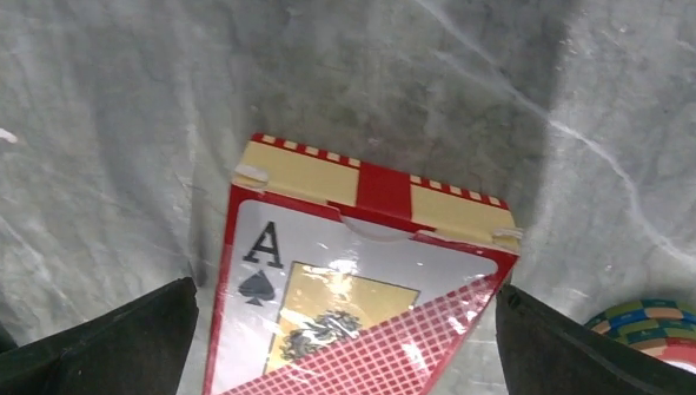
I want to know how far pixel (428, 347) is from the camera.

13.2 cm

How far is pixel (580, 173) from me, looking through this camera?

12.3 cm

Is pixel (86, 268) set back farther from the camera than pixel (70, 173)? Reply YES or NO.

YES

